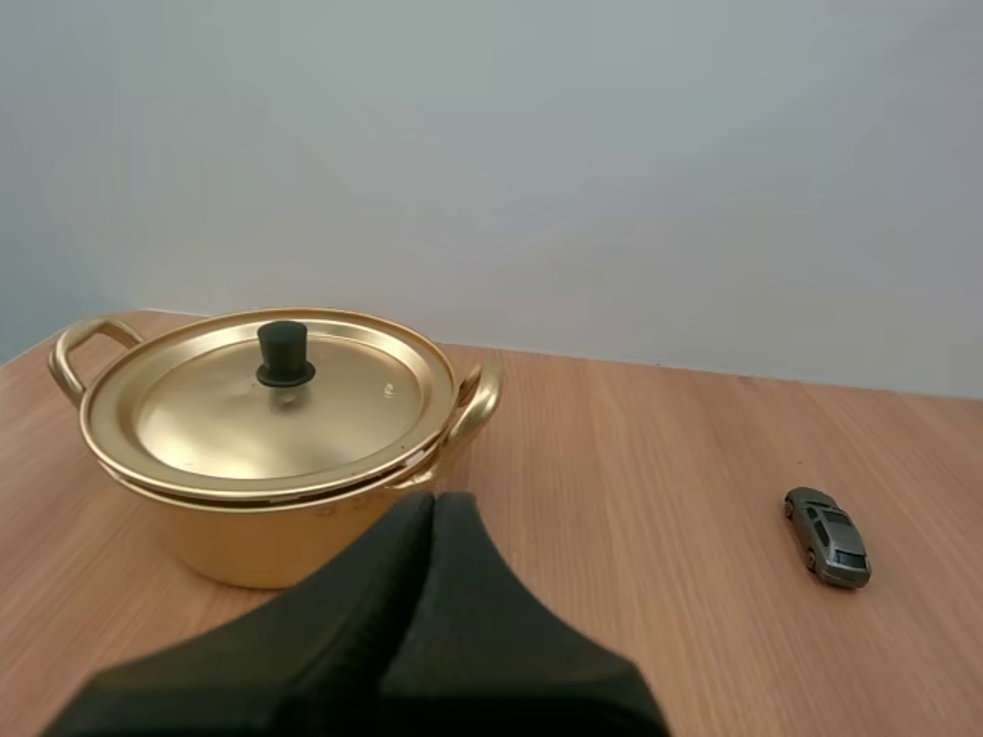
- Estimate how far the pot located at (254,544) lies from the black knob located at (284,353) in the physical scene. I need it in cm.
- 8.4 centimeters
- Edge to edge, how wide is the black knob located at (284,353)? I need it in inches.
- 0.8 inches
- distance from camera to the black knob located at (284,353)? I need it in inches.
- 10.8 inches
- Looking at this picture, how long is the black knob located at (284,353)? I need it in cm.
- 3.0 centimeters
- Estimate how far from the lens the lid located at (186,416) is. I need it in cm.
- 26.1 centimeters
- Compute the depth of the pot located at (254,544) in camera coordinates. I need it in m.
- 0.244 meters
